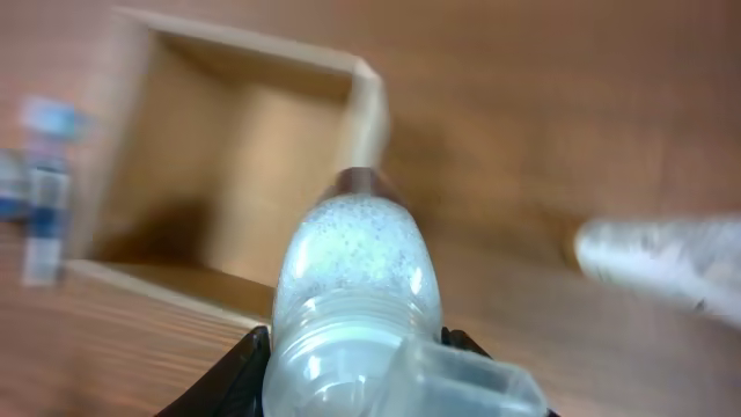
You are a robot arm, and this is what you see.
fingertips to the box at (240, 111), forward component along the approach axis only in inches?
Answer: 12.3
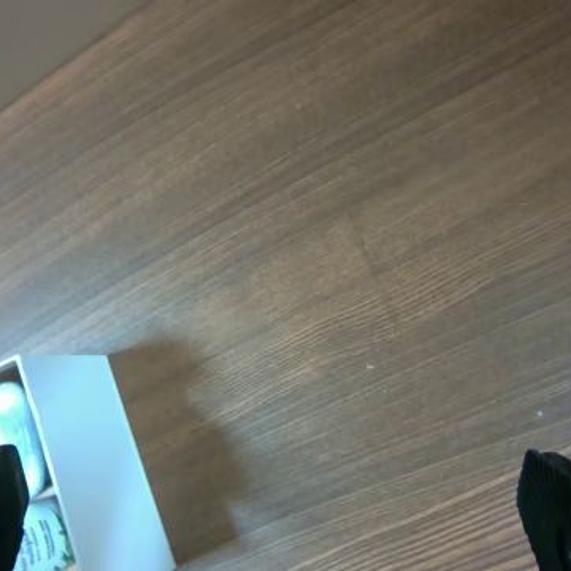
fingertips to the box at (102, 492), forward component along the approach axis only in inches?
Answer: 7.9
